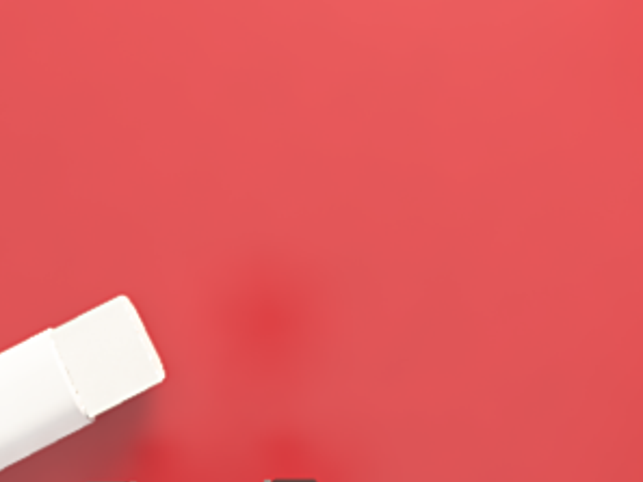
Estimate the distance between the camera and the surface at 349,5. A rough figure will do. Approx. 9 inches
Estimate the distance between the camera and the surface at 466,180. A rough figure will do. Approx. 8 inches
Estimate the distance between the camera and the plug at 20,400. A rough figure will do. Approx. 7 inches
Estimate the distance between the camera and the surface at 397,44. A rough figure will do. Approx. 9 inches
Estimate the distance between the camera and the surface at 423,258. A rough figure will do. Approx. 8 inches
Estimate the distance between the camera and the surface at 570,78. A rough figure will do. Approx. 9 inches
how far is it the plug at 20,400 to the surface at 570,78
A rough figure will do. Approx. 6 inches
Could you estimate how far the surface at 563,316 is from the camera? A rough figure will do. Approx. 8 inches
